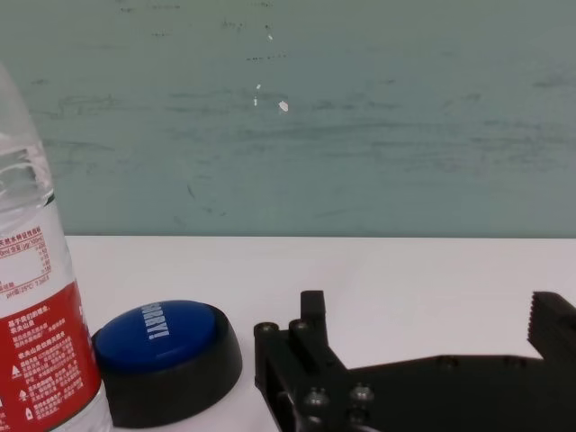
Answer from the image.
Input: Need to know the nearer one: point (328, 13) or point (58, 344). Tell me briefly.
Output: Point (58, 344) is the nearer one.
Input: From where the camera sits, does point (262, 306) lie nearer than point (32, 54)? True or false?
Output: True.
Input: Please tell me the depth of point (502, 24) as seen from the camera. Report lengths in inches. Tell me briefly.
Output: Close to 16.3 inches.
Input: What's the distance between point (328, 13) and point (502, 24)? Report lengths in inches. Tell me briefly.
Output: 5.3 inches
Input: Judging from the image, how far is point (86, 38) from point (32, 54)? Report lengths in inches. Tell me briefly.
Output: Roughly 2.5 inches in a straight line.
Input: How far is point (58, 344) from point (399, 134)? Report lengths in inches. Tell me briefly.
Output: 12.9 inches
Input: For this image, determine the depth of point (86, 38). Report lengths in inches. Tell me briefly.
Output: It's 20.1 inches away.
